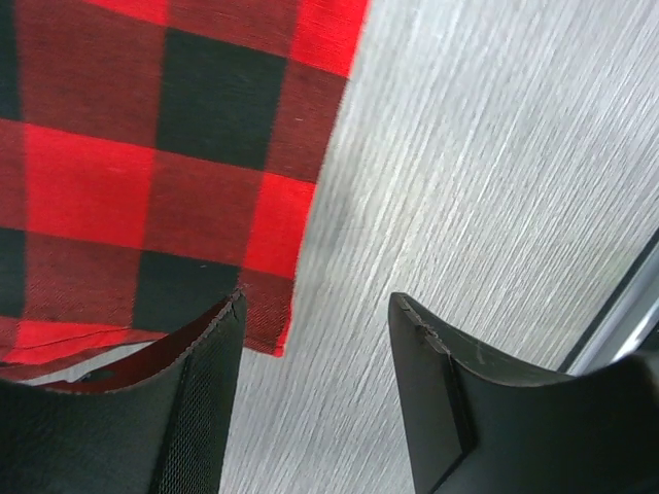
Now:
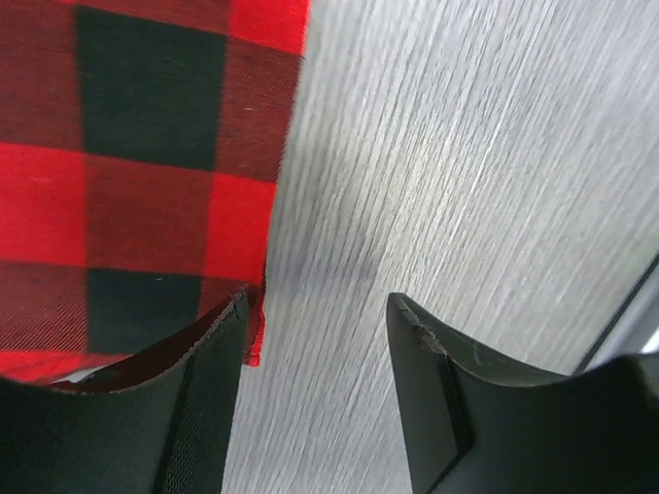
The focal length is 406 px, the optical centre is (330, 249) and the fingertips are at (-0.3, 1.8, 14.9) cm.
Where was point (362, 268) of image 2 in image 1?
[381, 263]
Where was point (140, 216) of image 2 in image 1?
[195, 207]
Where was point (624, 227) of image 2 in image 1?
[606, 239]
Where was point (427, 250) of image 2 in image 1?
[437, 250]
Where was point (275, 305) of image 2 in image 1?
[301, 293]
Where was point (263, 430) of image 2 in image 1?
[278, 412]
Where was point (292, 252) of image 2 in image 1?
[321, 246]
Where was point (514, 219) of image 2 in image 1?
[513, 227]
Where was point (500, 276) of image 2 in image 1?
[499, 277]
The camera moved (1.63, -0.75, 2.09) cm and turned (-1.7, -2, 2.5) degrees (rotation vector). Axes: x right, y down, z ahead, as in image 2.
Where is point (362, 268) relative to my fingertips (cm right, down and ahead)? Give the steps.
Match in image 1: (381, 263)
Lens distortion: small
Without the rotation = (381, 263) rotated by (1.7, 2, -2.5) degrees = (396, 248)
Parallax in x = 396 - 362 = 34 px
Pixels from centre = 396 - 330 = 66 px
Depth = (focal length · move right - pixels from centre · move ahead) / parallax = (406 · 1.63 - 66 · 2.09) / 34 = (661.78 - 137.94) / 34 = 523.84 / 34 = 15.4 cm
Right of the camera = (x - centre x) · depth / focal length = (362 - 330) · 15.4 / 406 = 1.2 cm
Down from the camera = (y - centre y) · depth / focal length = (268 - 249) · 15.4 / 406 = 0.7 cm
Offset = (right, down, depth) - fingertips = (1.2, 0.7, 15.4) - (-0.3, 1.8, 14.9) = (1.5, -1.1, 0.5) cm
Between the fingers? maybe
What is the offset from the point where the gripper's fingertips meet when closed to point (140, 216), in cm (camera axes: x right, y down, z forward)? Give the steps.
Match in image 1: (195, 207)
Lens distortion: small
Without the rotation = (195, 207) rotated by (1.7, 2, -2.5) degrees = (208, 201)
Parallax in x = 208 - 140 = 68 px
Pixels from centre = 208 - 330 = -122 px
Depth = (focal length · move right - pixels from centre · move ahead) / parallax = (406 · 1.63 - (-122) · 2.09) / 68 = (661.78 - (-254.98)) / 68 = 916.76 / 68 = 13.5 cm
Right of the camera = (x - centre x) · depth / focal length = (140 - 330) · 13.5 / 406 = -6.3 cm
Down from the camera = (y - centre y) · depth / focal length = (216 - 249) · 13.5 / 406 = -1.1 cm
Offset = (right, down, depth) - fingertips = (-6.3, -1.1, 13.5) - (-0.3, 1.8, 14.9) = (-6.0, -2.9, -1.4) cm
Between the fingers? no
